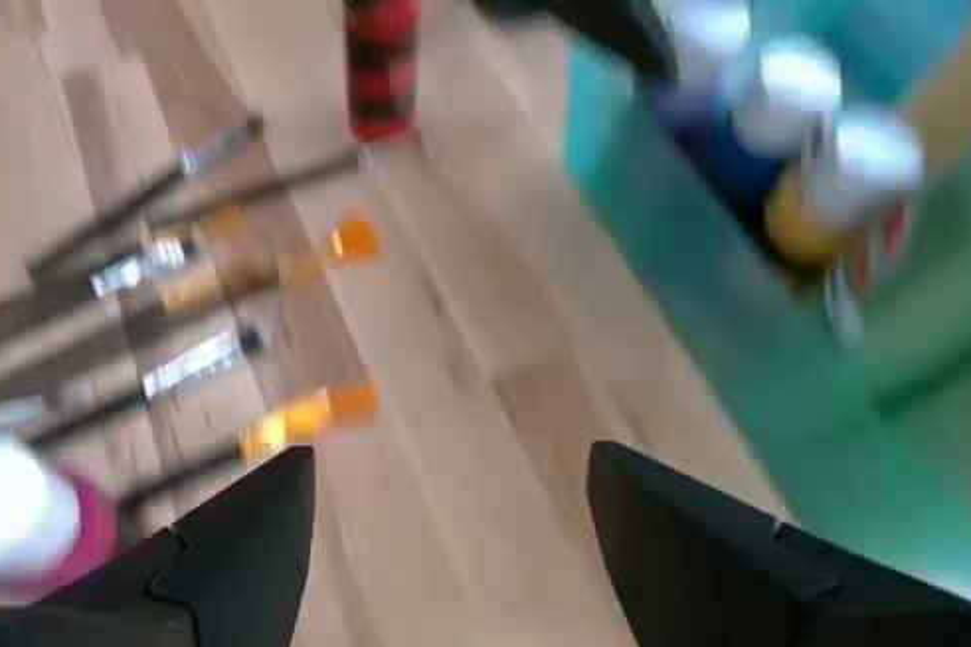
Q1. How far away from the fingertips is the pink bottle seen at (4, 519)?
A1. 3.9 inches.

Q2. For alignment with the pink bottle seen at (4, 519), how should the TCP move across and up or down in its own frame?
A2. Left 3.8 inches, down 1.0 inches.

